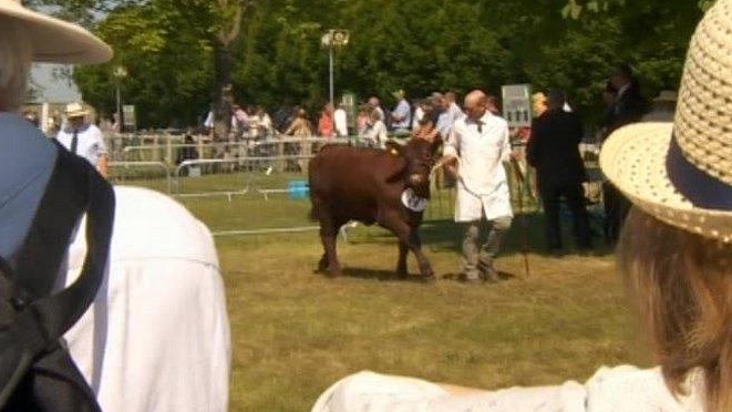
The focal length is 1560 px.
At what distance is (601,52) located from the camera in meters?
44.7

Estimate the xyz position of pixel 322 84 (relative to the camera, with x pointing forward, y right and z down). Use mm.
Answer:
(61858, -1709, -4801)

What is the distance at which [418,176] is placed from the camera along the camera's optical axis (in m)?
15.3

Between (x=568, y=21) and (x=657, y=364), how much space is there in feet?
48.5

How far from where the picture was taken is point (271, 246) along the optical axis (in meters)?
19.7

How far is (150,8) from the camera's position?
46.1 m

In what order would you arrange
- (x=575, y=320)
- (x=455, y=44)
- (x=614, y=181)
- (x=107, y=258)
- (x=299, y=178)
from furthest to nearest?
1. (x=455, y=44)
2. (x=299, y=178)
3. (x=575, y=320)
4. (x=614, y=181)
5. (x=107, y=258)

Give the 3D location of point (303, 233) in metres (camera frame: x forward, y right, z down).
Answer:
(21.54, -0.85, 0.37)

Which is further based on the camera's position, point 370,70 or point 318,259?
point 370,70

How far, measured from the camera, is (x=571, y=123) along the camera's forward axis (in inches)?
729

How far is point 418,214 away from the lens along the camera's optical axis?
15.4 m

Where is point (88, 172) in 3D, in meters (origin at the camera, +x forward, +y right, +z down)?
(1.80, -0.32, -0.04)

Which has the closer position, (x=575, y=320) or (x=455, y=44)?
(x=575, y=320)

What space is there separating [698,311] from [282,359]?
9485 millimetres

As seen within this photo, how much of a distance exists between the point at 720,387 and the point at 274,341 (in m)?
10.3

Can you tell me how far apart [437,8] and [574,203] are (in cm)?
3902

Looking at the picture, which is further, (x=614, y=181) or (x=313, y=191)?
(x=313, y=191)

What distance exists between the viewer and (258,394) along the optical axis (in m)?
9.89

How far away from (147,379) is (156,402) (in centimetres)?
4

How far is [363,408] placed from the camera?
2.01m

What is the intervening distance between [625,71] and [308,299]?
5732 mm

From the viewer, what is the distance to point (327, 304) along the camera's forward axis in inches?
557

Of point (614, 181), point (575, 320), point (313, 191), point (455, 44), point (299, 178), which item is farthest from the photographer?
point (455, 44)
